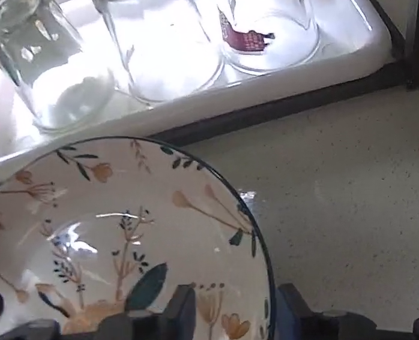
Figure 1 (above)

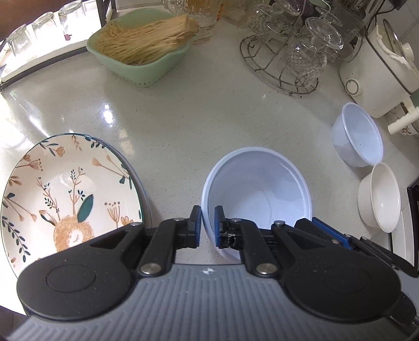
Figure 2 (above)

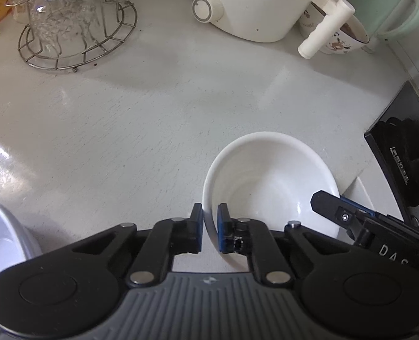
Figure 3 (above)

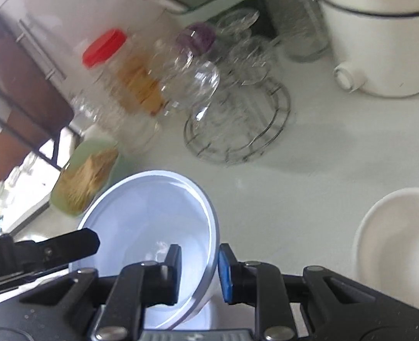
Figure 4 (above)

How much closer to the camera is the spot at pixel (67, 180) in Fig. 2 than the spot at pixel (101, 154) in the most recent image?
0.209 metres.
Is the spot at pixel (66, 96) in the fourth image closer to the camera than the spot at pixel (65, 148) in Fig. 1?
No.
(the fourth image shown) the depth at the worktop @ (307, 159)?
0.337 metres.
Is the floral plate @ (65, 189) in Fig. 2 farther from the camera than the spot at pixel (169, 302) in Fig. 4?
Yes.
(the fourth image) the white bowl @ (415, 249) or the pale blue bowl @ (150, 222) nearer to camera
The pale blue bowl.
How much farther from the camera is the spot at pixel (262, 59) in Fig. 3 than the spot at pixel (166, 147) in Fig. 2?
0.057 metres.
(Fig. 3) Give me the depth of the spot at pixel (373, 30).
0.365 metres.
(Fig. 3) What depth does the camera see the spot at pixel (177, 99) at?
0.234 metres.
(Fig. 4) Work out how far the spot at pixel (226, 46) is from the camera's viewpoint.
0.361 metres.
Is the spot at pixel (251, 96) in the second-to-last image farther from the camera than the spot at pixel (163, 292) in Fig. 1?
Yes.
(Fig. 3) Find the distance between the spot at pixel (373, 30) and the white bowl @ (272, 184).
0.495 metres.
